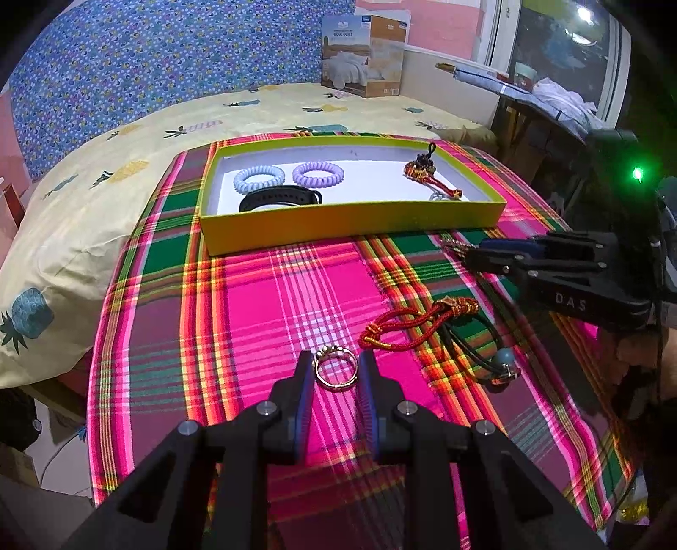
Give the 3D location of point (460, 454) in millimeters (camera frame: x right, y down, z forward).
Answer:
(38, 49, 60)

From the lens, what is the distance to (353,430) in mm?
110

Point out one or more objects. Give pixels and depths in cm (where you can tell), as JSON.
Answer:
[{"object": "purple coil tie", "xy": [318, 174]}, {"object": "cluttered desk", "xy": [550, 97]}, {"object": "plaid cloth", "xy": [296, 305], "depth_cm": 15.2}, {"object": "black band", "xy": [279, 200]}, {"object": "blue bead", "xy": [506, 356], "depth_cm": 12.9}, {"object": "red beaded charm", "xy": [427, 174], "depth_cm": 26.5}]

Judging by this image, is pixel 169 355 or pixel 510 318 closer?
pixel 169 355

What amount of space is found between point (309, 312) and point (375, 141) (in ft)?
0.806

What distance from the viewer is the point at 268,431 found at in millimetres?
69

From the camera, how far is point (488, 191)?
234 millimetres

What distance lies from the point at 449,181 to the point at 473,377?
257 millimetres

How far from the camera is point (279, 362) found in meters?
0.129

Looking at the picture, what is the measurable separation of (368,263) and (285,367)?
0.304 feet

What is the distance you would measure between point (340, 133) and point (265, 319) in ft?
1.134

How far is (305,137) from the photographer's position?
0.259 m

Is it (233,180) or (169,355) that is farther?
(233,180)

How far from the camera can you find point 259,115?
70.7 centimetres

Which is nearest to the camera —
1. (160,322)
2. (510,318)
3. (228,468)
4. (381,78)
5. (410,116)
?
(228,468)

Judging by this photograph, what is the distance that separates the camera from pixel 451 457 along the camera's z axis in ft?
0.199

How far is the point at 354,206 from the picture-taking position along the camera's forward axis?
0.563 ft

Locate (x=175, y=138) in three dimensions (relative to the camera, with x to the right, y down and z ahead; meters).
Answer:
(-0.464, -0.443, 0.559)
